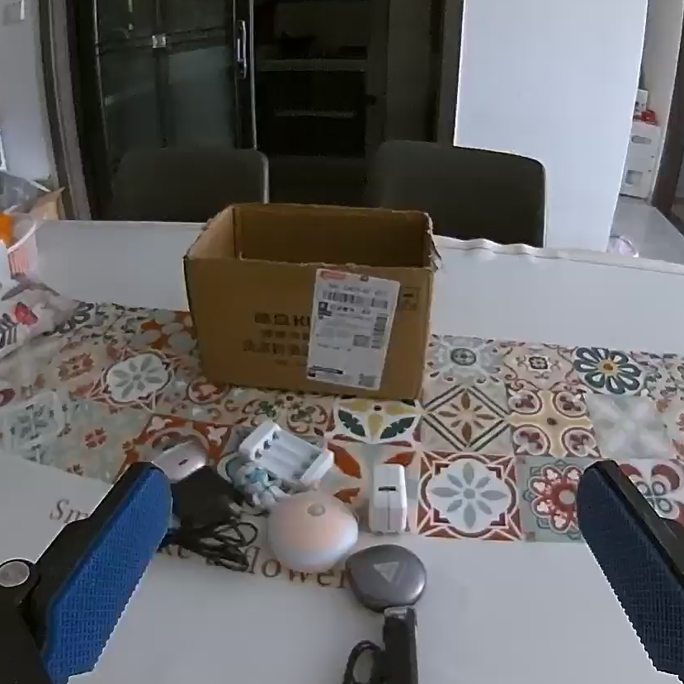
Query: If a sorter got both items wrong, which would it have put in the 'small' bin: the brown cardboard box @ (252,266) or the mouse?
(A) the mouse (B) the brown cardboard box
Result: B
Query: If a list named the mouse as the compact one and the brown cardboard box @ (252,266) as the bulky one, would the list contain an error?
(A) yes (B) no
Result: B
